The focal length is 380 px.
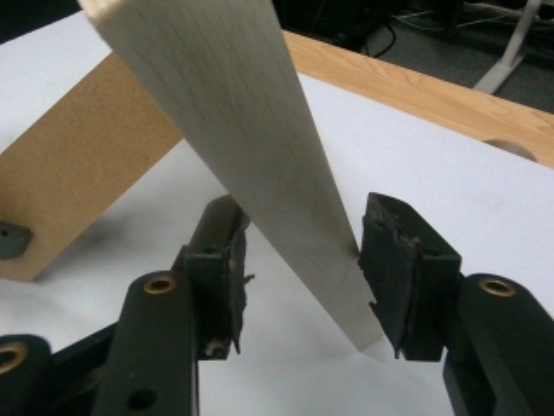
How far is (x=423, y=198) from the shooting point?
0.268 metres

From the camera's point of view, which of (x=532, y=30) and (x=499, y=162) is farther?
(x=532, y=30)

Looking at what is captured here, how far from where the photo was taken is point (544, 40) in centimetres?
154.3

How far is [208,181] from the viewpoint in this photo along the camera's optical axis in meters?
0.287

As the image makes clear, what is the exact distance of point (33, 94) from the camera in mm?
379

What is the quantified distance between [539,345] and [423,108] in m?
0.349

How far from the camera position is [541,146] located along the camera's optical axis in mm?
324

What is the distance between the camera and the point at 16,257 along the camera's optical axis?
211 mm

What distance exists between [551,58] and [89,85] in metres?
1.835

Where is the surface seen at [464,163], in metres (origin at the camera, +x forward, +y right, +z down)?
(0.289, 0.143, -0.034)

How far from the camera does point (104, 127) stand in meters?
0.172

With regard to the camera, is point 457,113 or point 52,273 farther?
point 457,113

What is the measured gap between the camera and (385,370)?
0.640ft

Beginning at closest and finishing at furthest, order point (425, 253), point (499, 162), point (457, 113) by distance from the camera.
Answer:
1. point (425, 253)
2. point (499, 162)
3. point (457, 113)

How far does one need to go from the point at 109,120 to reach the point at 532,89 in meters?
1.630

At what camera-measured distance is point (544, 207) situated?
259mm

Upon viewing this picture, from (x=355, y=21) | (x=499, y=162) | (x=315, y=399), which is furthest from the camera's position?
(x=355, y=21)

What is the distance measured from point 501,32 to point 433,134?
5.661 feet

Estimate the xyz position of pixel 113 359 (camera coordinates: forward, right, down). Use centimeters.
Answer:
(5.0, -2.2, 2.1)

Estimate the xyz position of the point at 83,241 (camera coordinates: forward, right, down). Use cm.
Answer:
(25.5, -13.3, 2.3)

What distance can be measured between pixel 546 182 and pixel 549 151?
6.6 cm

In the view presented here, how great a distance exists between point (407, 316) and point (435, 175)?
0.230 meters

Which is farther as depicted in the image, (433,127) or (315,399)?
(433,127)
